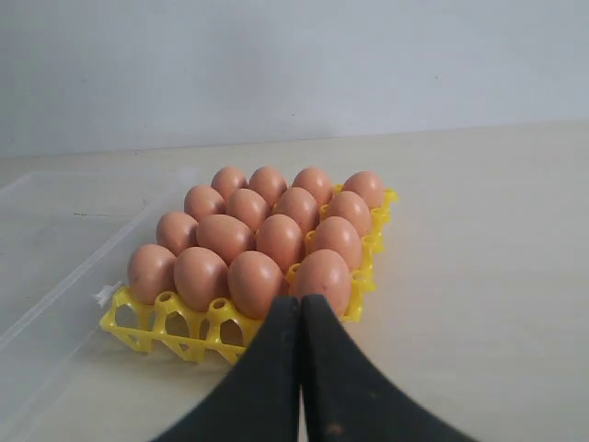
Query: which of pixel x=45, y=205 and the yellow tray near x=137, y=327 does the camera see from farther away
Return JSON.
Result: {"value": "pixel x=45, y=205"}
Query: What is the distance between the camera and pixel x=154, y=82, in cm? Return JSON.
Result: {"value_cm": 71.3}
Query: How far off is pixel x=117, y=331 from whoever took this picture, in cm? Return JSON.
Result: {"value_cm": 35.5}
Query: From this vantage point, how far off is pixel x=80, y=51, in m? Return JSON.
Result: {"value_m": 0.704}
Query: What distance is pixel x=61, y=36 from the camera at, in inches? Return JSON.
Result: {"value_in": 27.4}
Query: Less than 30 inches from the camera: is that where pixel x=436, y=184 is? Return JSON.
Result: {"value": true}
